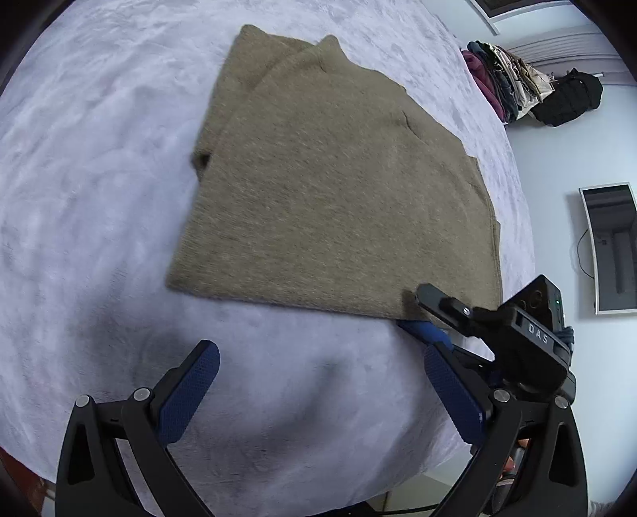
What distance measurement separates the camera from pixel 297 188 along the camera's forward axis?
0.475 ft

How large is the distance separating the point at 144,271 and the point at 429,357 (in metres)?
0.143

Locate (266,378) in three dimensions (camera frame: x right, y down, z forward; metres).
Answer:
(-0.031, 0.062, 0.131)

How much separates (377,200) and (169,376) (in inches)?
6.84

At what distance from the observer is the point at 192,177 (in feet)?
0.388

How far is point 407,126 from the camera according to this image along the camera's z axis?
221mm

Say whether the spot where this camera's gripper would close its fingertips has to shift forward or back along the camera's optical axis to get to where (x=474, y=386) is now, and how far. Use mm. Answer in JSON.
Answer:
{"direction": "back", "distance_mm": 67}

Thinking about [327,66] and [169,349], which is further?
[327,66]

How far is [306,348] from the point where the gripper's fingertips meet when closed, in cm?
2.2

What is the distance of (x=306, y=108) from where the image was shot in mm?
153

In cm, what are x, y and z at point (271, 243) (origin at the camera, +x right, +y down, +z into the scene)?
(-2.7, -1.5, 13.5)

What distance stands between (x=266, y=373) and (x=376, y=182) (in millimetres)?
157

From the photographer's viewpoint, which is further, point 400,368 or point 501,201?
point 501,201

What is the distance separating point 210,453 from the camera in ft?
0.342

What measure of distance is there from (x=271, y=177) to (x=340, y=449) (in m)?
0.201

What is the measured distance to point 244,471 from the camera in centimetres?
11.4

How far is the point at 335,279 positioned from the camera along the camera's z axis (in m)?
0.155

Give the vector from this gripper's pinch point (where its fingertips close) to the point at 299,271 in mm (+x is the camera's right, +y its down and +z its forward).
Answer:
(-12, -35, 12)

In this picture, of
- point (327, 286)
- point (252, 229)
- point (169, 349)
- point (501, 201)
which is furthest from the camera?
point (501, 201)

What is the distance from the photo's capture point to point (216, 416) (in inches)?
4.35

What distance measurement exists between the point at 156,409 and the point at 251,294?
0.263 feet

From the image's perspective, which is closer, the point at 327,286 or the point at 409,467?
the point at 327,286

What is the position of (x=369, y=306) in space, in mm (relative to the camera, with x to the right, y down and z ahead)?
(34, 24, 169)

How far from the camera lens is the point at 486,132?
42.9 centimetres

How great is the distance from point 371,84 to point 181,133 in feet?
0.655

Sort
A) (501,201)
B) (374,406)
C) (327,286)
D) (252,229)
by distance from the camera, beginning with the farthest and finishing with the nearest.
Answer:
(501,201), (374,406), (327,286), (252,229)

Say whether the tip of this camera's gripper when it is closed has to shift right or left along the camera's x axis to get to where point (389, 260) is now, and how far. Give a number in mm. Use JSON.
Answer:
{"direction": "right", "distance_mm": 53}
